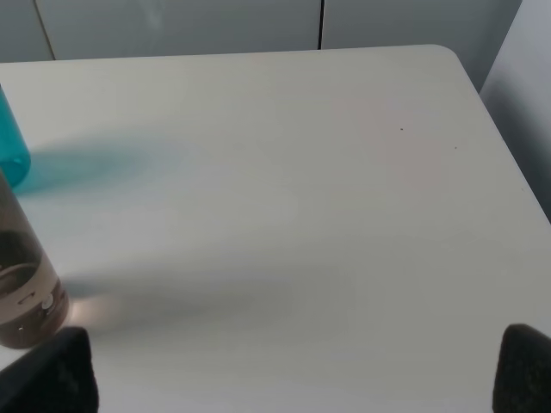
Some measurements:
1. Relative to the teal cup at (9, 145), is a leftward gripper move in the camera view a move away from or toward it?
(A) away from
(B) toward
(B) toward
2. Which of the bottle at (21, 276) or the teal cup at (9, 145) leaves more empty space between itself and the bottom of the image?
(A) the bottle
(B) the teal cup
(B) the teal cup
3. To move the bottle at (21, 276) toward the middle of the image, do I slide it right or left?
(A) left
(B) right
(B) right
